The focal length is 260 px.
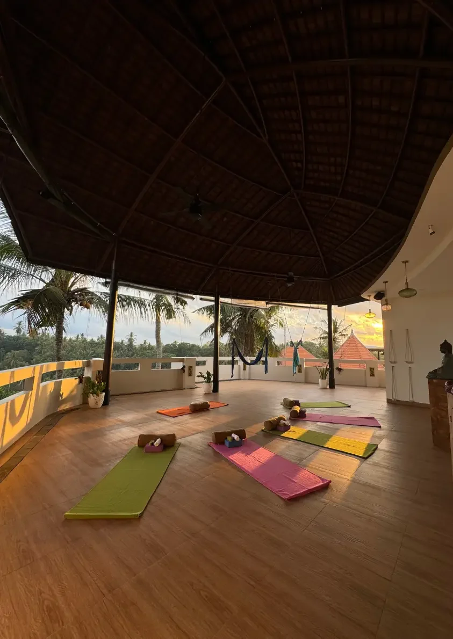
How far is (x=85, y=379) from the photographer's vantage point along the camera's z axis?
7121mm

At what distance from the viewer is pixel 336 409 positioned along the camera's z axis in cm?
654

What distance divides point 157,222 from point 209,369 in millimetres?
8360

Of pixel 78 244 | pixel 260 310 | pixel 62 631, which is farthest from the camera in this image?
pixel 260 310

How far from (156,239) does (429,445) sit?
26.1 feet

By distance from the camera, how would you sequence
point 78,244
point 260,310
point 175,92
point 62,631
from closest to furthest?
point 62,631 → point 175,92 → point 78,244 → point 260,310

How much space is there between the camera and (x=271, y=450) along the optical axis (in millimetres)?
3760

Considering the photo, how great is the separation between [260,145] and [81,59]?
357 cm

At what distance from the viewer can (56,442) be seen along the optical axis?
13.1 feet

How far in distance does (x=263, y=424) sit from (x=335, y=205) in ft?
19.4

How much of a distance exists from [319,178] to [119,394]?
8.38m

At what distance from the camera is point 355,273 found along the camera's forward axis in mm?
9828

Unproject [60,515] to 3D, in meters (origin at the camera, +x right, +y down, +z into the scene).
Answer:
(-1.39, 1.65, 2.21)

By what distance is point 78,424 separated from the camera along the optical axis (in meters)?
5.04

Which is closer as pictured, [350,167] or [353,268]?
[350,167]

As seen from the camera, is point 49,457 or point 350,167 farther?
point 350,167

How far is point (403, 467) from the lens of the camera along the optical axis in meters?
3.18

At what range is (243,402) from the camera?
750 centimetres

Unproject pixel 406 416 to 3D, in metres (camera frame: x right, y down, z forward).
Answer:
(3.97, 2.15, 5.80)

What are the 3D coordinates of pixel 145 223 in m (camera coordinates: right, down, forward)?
(-2.33, -2.77, 7.55)

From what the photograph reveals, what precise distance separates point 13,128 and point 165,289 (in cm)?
626

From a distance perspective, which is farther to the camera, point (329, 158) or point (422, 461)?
point (329, 158)

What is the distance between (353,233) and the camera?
7836 millimetres
